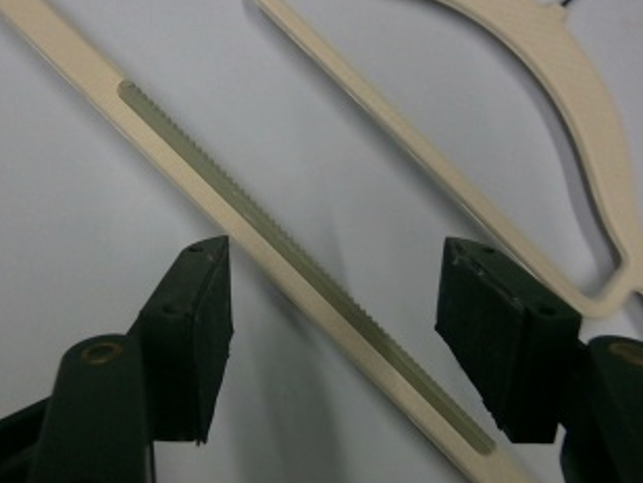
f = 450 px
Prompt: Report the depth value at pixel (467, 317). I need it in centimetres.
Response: It's roughly 9.1 centimetres from the lens.

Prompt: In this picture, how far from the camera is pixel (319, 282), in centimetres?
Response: It's roughly 13.8 centimetres from the lens.

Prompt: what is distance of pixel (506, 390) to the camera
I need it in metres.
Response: Somewhere near 0.078 metres.

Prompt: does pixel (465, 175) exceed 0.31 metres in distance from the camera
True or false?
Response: false

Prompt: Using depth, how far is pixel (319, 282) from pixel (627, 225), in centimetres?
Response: About 10.7 centimetres.

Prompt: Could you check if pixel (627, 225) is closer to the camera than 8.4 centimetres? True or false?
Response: false

